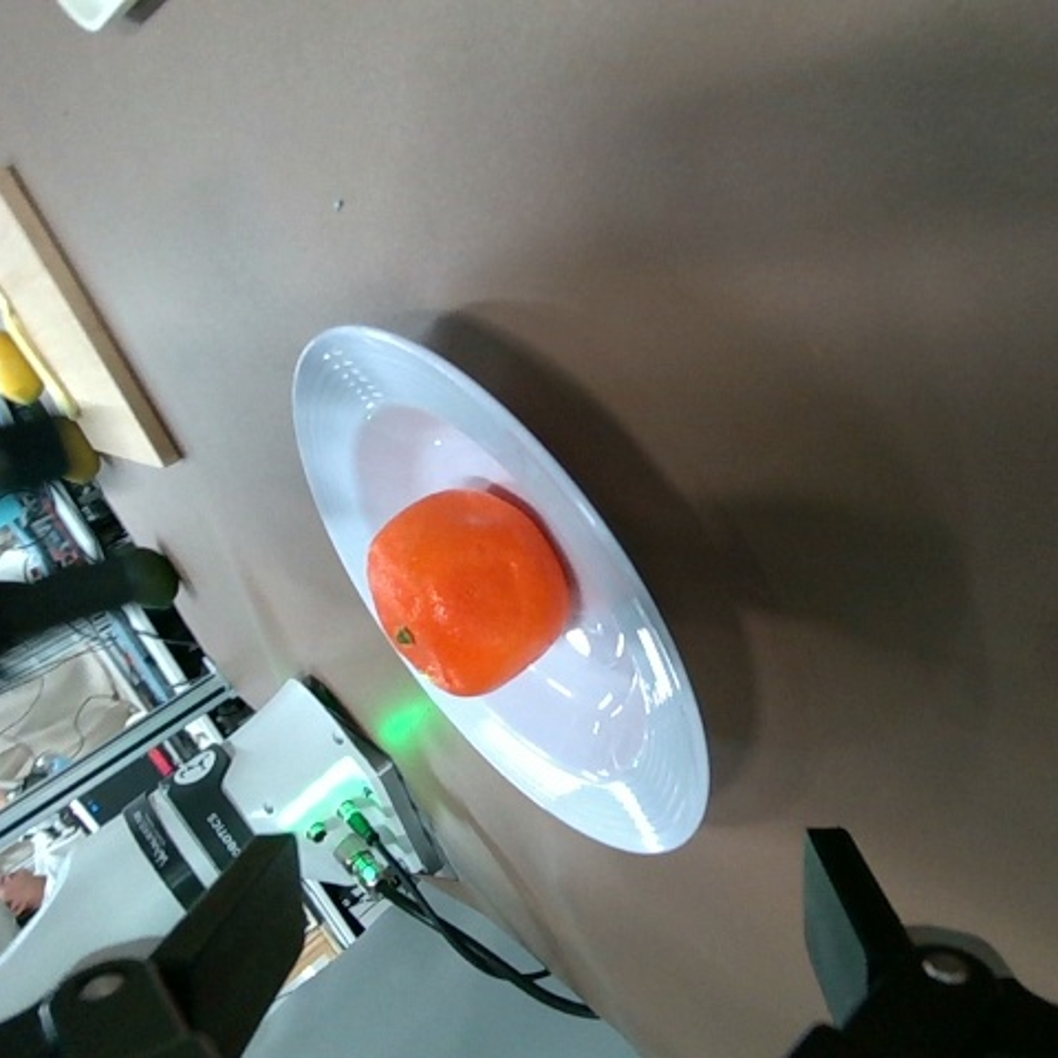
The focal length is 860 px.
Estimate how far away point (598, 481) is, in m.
0.277
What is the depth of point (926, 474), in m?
0.182
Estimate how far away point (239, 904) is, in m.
0.123
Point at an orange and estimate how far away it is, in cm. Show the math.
Location: (470, 594)
Opposite edges: (396, 515), (537, 656)
Apparent span = √((537 - 396)² + (656 - 515)²) = 199 px
Real span ≈ 6.8 cm
Depth = focal length · real span / apparent span = 860 · 6.8 / 199 = 29.4 cm
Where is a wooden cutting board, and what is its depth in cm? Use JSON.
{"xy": [5, 236], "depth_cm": 67.6}
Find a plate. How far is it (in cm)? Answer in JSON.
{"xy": [594, 728], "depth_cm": 32.5}
